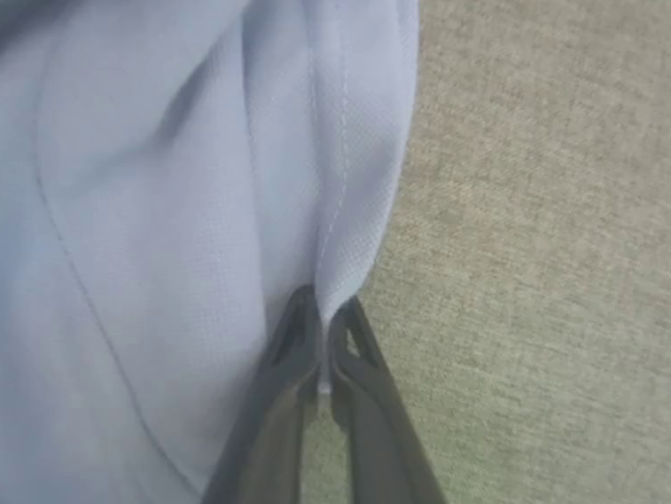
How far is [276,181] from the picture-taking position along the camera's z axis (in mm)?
99

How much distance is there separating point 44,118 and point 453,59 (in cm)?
9.1

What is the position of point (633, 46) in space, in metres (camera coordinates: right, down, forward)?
(0.073, -0.051, 0.111)

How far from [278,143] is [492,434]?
83 millimetres

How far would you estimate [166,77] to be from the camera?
0.09 m

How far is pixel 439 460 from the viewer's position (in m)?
0.10

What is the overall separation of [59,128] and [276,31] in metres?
0.05

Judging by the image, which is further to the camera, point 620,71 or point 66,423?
point 620,71

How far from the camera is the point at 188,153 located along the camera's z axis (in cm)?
9.2

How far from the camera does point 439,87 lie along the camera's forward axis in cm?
10.2

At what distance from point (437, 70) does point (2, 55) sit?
0.308 feet

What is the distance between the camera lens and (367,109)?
0.10m

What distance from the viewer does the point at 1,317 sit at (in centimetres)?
8.9

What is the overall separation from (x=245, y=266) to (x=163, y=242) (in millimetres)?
19

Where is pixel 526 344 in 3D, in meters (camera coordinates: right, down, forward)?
(0.045, 0.022, 0.104)

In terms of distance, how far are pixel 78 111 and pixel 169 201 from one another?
0.03 metres

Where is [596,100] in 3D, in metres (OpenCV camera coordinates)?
(0.062, -0.036, 0.108)

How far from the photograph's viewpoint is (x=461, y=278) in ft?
0.33

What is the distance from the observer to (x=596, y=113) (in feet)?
0.35
